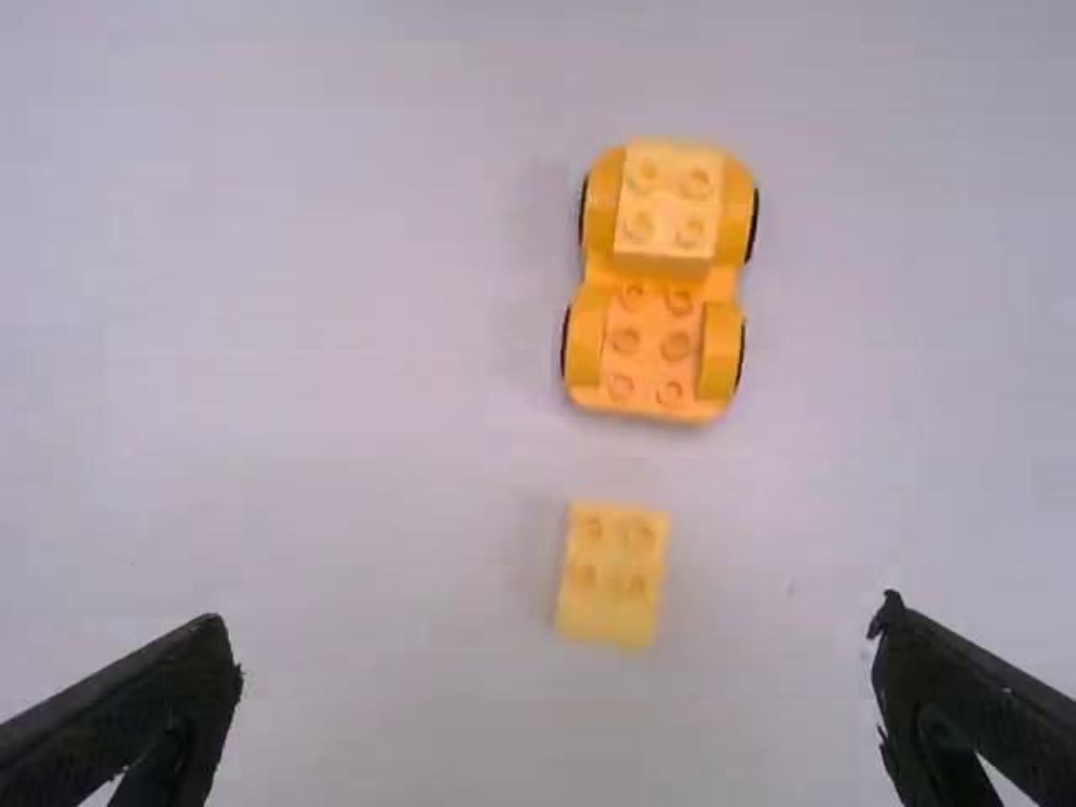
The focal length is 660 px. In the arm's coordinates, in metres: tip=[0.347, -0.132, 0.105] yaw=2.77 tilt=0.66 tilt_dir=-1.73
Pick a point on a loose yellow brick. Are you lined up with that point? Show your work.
Loose yellow brick: pixel (609, 575)
Where the gripper would land, going straight down: (615, 586)
Error right in the picture ≈ -0.002 m
Error up in the picture ≈ 0.003 m
Picture right, in the arm's axes = (cos(yaw), sin(yaw)) = (cos(2.77), sin(2.77)) = (-0.932, 0.363)
Picture up, in the arm's axes = (-sin(yaw), cos(yaw)) = (-0.363, -0.932)
Move = error right * picture right + error up * picture up = -0.002 * (-0.932, 0.363) + 0.003 * (-0.363, -0.932) = (0.001, -0.004) m
New position = tip + move = (0.347, -0.132) + (0.001, -0.004) = (0.348, -0.136) m
Length of the move = sqrt(0.001^2 + (-0.004)^2) = 0.004 m
Lined up (within 0.02 m)? 0.004 < 0.02, so yes
